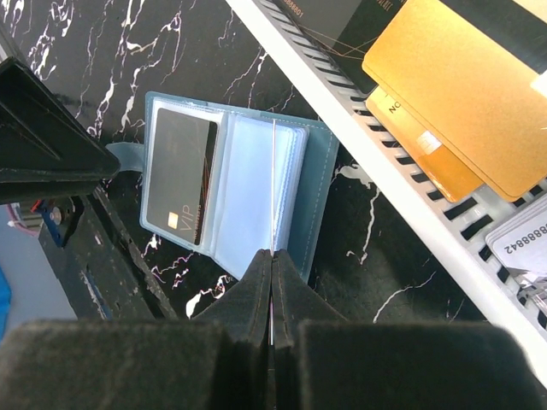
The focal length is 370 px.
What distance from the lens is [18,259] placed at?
0.51m

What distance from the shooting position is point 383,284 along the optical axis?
0.622 feet

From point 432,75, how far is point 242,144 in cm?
11.1

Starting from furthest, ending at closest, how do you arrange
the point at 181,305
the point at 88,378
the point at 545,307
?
1. the point at 181,305
2. the point at 545,307
3. the point at 88,378

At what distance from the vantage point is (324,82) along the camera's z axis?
0.16 meters

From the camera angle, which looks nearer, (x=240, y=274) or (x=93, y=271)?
(x=240, y=274)

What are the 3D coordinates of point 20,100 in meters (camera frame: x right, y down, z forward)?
(-0.137, -0.057, 0.201)

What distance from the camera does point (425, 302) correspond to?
0.582ft

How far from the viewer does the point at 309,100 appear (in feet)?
0.52

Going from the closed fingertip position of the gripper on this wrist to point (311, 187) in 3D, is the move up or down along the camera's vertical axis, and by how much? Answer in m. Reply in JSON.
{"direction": "up", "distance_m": 0.030}

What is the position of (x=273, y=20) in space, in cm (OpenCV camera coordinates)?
(0.0, -8.8, 17.6)

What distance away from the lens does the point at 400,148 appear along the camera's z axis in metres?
0.16

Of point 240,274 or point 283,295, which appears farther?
point 240,274

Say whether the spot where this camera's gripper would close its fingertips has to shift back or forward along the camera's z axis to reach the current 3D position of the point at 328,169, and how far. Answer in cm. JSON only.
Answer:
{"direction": "forward", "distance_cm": 4.2}

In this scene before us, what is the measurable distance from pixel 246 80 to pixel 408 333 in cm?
22.2

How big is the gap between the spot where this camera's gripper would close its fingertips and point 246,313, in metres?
0.07

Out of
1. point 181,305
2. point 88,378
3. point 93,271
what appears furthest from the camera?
point 93,271

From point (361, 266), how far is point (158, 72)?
211mm

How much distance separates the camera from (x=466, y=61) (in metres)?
0.14

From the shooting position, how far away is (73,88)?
1.218 ft

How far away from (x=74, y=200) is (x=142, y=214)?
0.15 meters

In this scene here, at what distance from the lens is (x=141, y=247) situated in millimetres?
322

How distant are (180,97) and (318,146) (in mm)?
116

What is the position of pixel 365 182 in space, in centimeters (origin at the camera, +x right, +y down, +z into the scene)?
(4.7, -1.2, 19.1)

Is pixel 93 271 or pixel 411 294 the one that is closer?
pixel 411 294

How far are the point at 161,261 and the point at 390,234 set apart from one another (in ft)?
0.64

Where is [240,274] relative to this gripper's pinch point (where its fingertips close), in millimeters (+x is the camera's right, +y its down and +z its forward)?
(-19, 22, 76)
